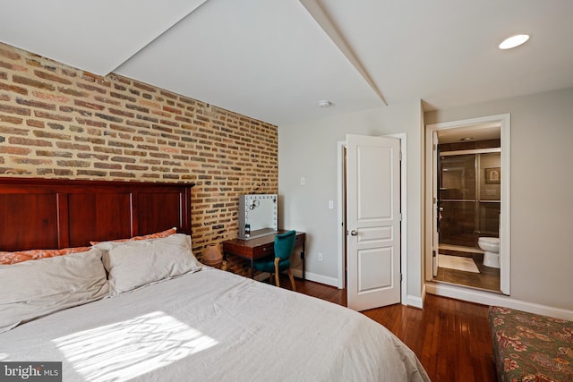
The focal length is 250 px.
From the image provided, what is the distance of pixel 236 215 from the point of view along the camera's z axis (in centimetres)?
342

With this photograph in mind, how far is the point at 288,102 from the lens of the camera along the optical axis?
2961 millimetres

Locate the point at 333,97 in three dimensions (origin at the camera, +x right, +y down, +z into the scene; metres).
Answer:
(0.54, -1.07, 2.82)

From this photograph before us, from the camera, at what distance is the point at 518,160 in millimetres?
2789

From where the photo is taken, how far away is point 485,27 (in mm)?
1587

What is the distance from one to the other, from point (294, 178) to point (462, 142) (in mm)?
3990

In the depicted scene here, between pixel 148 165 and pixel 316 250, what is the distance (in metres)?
2.52

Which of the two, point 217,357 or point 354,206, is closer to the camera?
point 217,357

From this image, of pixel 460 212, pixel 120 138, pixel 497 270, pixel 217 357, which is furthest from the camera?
pixel 460 212

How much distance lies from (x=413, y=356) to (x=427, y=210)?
2401 millimetres

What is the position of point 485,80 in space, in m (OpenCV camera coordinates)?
(1.92, -1.06, 2.38)

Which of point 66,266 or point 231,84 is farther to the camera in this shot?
point 231,84

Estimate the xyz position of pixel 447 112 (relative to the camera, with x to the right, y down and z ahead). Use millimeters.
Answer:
(2056, -1008, 3156)

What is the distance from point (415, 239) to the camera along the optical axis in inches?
117

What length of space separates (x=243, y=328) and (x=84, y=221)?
1588mm

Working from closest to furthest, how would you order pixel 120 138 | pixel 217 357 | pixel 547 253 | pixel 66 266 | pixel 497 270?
1. pixel 217 357
2. pixel 66 266
3. pixel 120 138
4. pixel 547 253
5. pixel 497 270

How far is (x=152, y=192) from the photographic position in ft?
7.74

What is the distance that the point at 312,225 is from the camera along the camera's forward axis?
3.79 metres

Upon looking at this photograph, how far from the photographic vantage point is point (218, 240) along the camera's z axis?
3145 millimetres

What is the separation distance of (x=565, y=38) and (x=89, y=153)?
3.67 metres

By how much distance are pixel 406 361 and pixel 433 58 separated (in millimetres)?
2145

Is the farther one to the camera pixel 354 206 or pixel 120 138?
pixel 354 206

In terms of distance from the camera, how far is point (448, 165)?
571 cm
